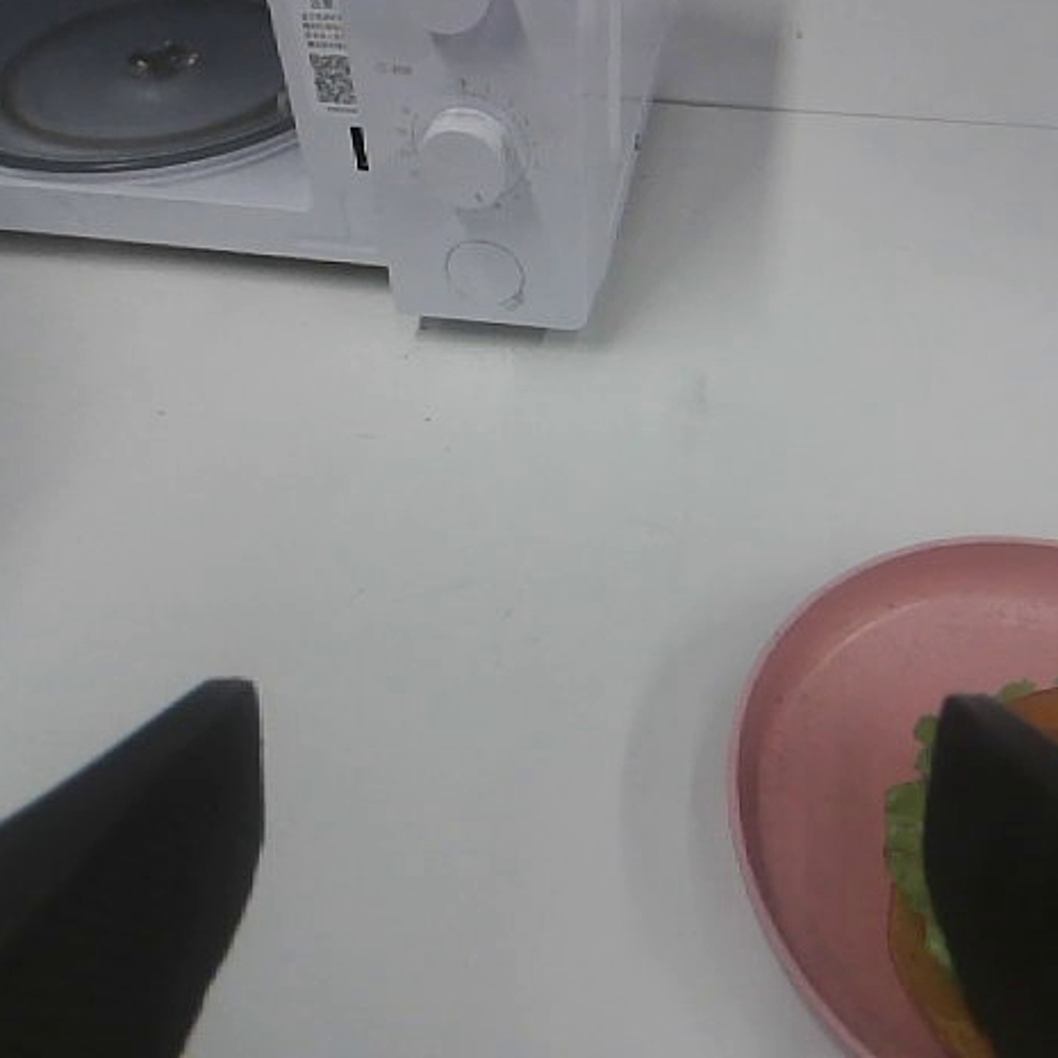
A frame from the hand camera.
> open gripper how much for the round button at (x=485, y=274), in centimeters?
Roughly 3.5 centimeters.
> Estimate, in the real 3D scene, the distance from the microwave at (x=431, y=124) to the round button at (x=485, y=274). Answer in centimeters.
My estimate is 7.5 centimeters.
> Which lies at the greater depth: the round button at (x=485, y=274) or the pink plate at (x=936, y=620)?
The more distant is the round button.
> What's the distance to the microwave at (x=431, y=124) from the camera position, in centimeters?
Roughly 45.1 centimeters from the viewpoint.
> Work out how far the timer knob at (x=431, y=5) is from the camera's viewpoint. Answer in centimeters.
The timer knob at (x=431, y=5) sits about 40.2 centimeters away.
